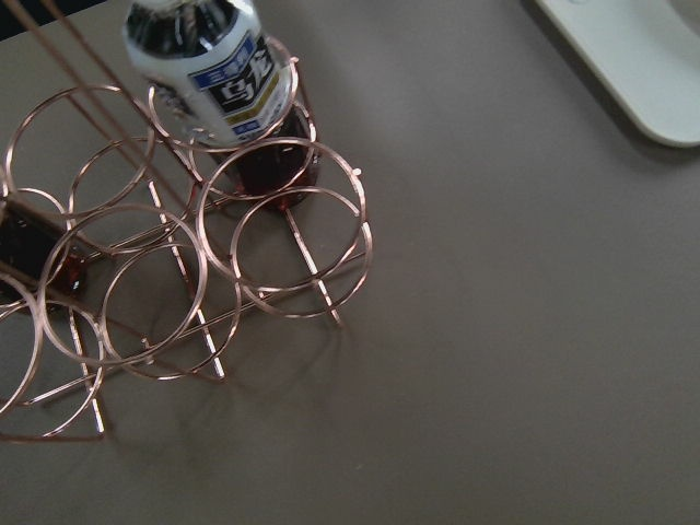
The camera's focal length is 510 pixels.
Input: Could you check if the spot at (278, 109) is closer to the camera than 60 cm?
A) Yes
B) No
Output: A)
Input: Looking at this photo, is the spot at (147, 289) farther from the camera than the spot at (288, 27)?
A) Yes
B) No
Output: B)
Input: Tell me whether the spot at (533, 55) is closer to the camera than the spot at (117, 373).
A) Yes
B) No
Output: B)
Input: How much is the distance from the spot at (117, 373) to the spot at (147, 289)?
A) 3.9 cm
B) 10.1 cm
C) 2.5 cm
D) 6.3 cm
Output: D)
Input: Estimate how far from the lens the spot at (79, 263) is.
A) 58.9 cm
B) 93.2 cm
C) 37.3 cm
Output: C)
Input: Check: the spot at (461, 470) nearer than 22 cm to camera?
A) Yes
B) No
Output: B)
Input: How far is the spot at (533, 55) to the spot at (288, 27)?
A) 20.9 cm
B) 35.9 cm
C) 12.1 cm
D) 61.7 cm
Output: A)
